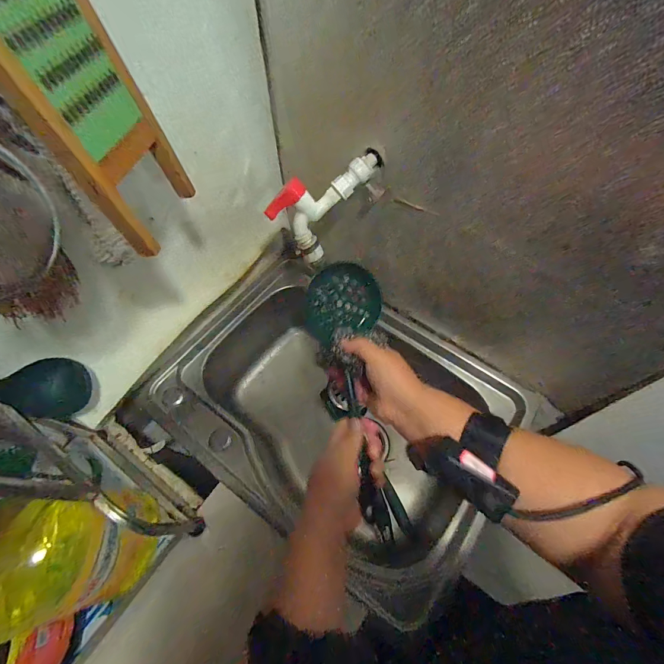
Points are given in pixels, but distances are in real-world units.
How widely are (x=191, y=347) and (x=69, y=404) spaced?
199 mm

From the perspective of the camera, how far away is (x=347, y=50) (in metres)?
0.35

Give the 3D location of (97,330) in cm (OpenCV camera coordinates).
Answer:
(-30.9, -0.2, 45.4)

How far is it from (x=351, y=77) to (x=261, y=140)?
177 millimetres

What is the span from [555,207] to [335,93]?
269 millimetres

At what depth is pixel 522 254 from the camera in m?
0.39

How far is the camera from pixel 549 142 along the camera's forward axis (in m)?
0.30

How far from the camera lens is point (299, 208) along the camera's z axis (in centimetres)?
43.7

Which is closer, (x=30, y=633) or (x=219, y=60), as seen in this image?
(x=30, y=633)

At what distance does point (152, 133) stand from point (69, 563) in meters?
0.44

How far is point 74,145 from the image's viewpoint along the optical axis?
22.5cm

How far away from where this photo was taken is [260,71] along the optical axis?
1.397 feet

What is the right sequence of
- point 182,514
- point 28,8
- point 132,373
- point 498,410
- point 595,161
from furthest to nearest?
point 498,410 → point 132,373 → point 182,514 → point 595,161 → point 28,8

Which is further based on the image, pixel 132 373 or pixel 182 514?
pixel 132 373

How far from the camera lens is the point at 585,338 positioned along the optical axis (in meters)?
0.44

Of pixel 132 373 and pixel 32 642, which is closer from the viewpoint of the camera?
pixel 32 642

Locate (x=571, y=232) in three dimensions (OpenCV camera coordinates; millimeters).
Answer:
(239, -99, 344)

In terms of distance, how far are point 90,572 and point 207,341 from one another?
0.35 m

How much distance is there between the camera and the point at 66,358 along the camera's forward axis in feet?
1.42

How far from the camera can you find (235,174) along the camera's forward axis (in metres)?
0.51

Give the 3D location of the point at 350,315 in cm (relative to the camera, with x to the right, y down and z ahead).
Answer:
(2.2, -2.0, 41.1)

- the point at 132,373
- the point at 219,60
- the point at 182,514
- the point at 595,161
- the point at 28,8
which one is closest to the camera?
the point at 28,8

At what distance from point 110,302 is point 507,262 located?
50.4 cm
